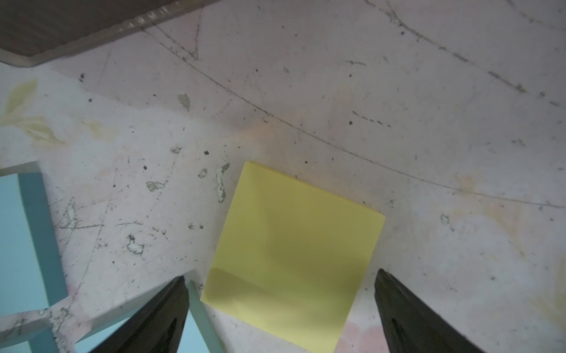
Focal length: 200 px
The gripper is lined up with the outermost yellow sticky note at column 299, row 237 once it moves 10 mm right and 13 mm up.
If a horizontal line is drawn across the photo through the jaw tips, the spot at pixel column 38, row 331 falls below it.
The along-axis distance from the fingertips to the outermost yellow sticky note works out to 16 mm.
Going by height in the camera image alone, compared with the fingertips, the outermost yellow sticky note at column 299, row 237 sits higher.
